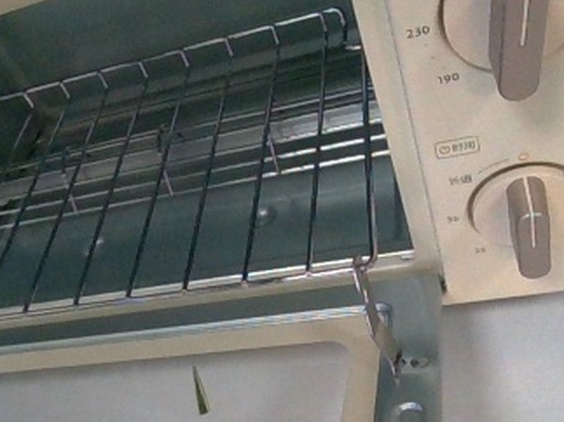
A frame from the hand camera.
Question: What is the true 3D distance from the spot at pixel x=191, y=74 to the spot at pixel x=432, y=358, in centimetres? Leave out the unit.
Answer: 25.6

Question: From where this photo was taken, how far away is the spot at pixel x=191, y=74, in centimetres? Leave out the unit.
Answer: 43.5

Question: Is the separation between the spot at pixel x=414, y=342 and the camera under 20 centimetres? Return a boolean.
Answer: False

